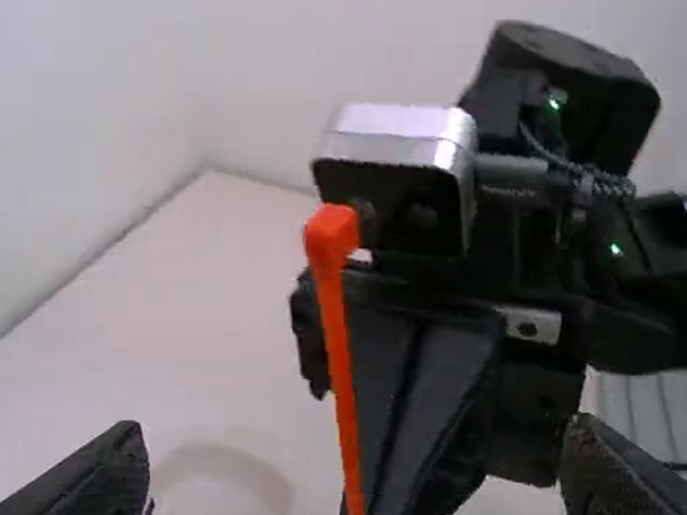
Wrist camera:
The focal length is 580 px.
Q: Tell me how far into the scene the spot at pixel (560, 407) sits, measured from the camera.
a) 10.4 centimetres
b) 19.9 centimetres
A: b)
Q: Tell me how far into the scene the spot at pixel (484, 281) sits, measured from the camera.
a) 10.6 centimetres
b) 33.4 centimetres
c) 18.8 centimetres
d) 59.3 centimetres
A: c)
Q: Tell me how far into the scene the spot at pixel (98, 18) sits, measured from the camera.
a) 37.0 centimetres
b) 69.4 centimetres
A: b)
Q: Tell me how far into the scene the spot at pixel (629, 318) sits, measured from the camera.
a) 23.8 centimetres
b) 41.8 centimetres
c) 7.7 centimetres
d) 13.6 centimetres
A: a)
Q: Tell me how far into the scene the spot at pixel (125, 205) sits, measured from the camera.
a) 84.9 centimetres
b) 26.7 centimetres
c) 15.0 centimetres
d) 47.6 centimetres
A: a)
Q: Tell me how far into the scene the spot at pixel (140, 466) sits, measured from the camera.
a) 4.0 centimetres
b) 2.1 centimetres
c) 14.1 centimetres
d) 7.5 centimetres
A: d)
